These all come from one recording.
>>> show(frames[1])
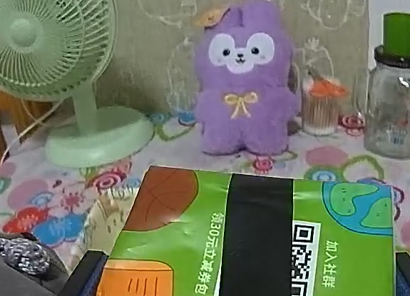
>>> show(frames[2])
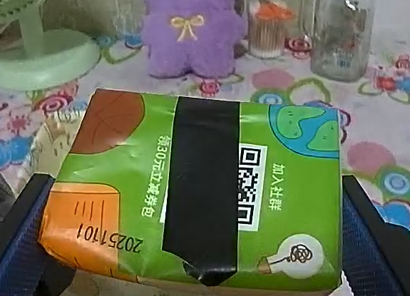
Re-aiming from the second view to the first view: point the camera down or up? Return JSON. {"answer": "up"}
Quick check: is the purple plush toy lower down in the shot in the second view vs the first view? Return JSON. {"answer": "no"}
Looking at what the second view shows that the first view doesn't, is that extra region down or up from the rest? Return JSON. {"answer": "down"}
